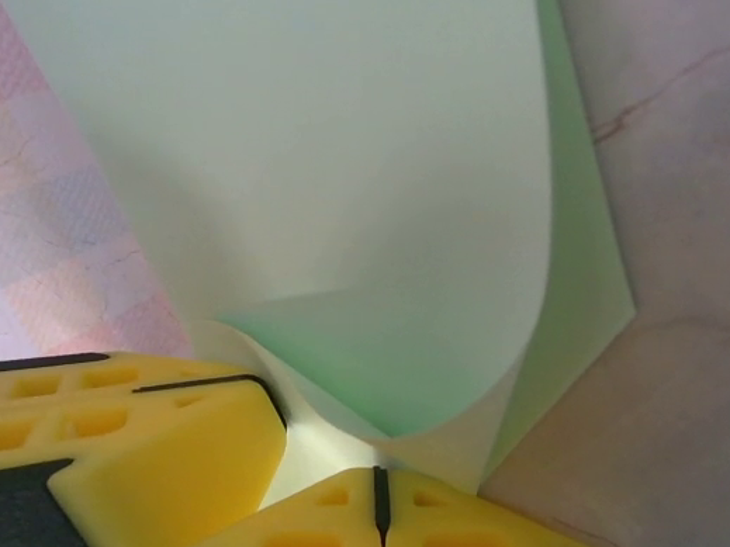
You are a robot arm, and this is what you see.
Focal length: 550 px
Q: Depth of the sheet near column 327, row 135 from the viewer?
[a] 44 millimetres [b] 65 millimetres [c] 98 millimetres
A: [b] 65 millimetres
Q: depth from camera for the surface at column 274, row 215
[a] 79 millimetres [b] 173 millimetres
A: [a] 79 millimetres
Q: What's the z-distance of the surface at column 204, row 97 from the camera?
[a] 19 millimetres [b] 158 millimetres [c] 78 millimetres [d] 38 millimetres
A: [c] 78 millimetres
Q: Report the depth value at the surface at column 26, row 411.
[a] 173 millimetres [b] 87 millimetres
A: [b] 87 millimetres
